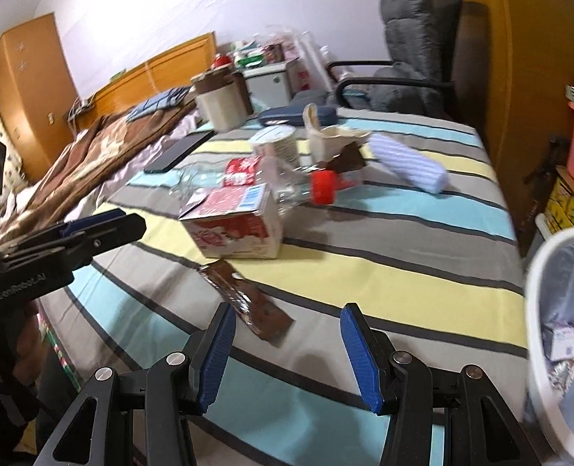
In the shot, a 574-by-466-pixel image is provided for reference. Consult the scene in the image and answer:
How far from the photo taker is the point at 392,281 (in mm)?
168

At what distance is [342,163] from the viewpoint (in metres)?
0.22

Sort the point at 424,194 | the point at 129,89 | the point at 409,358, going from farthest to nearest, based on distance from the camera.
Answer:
the point at 129,89 > the point at 424,194 > the point at 409,358

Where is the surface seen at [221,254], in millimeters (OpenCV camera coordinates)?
(-57, 18, 215)

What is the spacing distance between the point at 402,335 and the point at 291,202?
0.496ft

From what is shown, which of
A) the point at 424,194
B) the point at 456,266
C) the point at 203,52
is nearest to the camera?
the point at 456,266

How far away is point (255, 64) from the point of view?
0.83m

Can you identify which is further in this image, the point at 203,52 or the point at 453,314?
the point at 203,52

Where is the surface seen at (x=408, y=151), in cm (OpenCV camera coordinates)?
(13.0, -8.8, 24.1)

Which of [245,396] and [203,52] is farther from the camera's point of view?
[203,52]

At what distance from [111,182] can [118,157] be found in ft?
0.40

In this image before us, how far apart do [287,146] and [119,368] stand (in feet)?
0.85

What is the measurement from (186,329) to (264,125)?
0.40m

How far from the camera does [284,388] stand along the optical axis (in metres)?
0.13

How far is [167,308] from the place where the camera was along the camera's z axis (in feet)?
0.61

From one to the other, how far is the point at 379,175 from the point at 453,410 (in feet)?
0.83

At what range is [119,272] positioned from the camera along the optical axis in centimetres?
23.1

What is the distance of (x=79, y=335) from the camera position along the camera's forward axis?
0.571ft

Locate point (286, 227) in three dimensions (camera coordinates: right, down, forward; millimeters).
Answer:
(0, -5, 232)

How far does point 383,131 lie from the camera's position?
35.8cm

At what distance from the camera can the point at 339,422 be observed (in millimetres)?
107

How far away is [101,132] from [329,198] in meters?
1.50

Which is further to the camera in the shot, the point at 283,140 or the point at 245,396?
the point at 283,140
